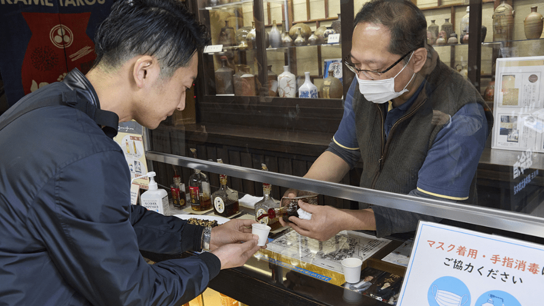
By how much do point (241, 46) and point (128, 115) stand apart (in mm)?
745

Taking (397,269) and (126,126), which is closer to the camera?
(397,269)

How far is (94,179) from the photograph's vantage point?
2.67 ft

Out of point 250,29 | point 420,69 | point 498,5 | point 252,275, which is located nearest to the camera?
point 498,5

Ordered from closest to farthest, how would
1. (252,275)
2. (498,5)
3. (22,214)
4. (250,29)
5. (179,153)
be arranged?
(22,214)
(498,5)
(252,275)
(250,29)
(179,153)

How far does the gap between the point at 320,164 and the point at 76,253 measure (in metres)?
0.89

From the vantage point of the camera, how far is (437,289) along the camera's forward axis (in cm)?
102

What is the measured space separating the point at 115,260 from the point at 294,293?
1.86 ft

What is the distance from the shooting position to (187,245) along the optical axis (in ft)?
4.65

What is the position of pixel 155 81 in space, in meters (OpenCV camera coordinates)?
(-0.30, -0.18, 1.02)

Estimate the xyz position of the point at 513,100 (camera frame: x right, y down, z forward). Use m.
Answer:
(0.59, -0.13, 1.00)

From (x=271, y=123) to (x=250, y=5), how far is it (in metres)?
0.49

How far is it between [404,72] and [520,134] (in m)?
0.34

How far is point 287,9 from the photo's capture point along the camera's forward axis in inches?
61.4

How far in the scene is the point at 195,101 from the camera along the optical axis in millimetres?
1874

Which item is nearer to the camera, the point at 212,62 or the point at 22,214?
the point at 22,214

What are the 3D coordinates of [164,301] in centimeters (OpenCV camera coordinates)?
(-26, 36, 97)

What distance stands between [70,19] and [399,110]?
2301mm

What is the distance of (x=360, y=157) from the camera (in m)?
1.38

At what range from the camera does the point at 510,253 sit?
3.17ft

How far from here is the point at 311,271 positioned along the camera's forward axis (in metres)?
1.31

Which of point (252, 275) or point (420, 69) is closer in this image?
point (420, 69)

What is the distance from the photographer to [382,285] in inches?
46.8
